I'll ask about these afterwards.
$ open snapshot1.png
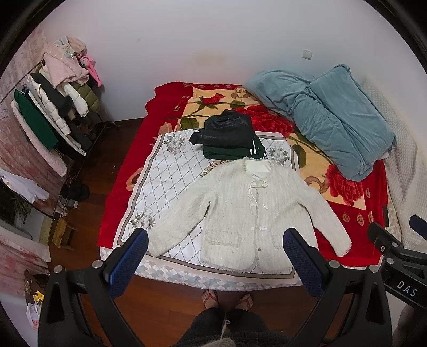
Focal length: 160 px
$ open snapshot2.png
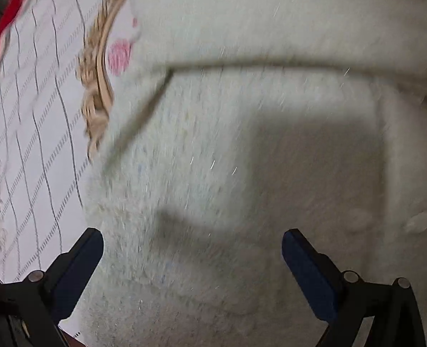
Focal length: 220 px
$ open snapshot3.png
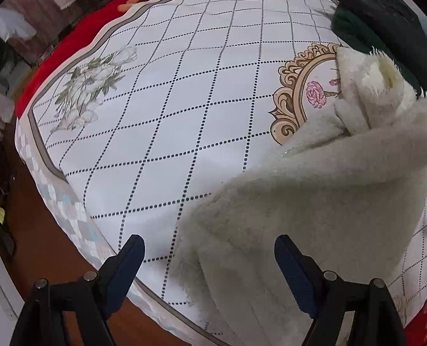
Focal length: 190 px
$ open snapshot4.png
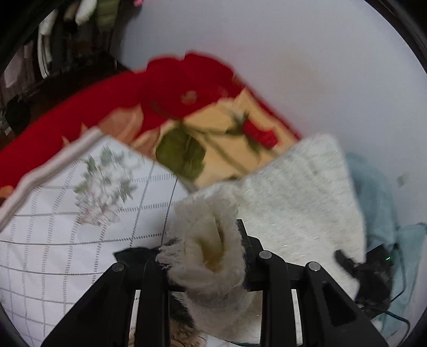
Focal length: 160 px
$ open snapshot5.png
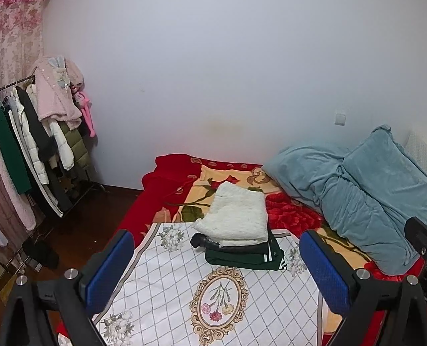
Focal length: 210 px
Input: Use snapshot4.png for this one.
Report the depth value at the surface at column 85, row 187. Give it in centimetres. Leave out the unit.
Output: 22.3
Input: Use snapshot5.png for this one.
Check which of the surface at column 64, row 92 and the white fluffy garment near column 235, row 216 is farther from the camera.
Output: surface at column 64, row 92
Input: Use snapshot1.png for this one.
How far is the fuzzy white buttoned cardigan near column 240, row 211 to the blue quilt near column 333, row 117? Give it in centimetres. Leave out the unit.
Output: 79.9
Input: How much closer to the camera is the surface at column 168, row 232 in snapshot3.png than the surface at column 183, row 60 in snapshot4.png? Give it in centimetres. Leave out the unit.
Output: 34.9
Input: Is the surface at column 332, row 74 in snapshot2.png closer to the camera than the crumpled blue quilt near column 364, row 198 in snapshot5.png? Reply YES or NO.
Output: YES
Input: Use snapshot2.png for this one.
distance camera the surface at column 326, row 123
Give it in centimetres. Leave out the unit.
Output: 13.6
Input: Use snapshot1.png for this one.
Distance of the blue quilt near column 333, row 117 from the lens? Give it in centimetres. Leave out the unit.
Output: 73.5
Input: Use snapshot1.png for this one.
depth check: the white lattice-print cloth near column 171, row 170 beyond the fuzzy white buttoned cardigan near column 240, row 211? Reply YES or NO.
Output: YES
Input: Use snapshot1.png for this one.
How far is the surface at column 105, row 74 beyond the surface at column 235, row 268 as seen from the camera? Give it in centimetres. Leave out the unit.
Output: 54.3
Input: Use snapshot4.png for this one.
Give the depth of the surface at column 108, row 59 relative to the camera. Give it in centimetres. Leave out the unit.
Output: 87.5
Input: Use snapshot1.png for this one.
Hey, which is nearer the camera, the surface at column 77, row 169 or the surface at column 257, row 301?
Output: surface at column 257, row 301
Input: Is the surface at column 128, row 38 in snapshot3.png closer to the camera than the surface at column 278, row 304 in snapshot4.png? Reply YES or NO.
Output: NO
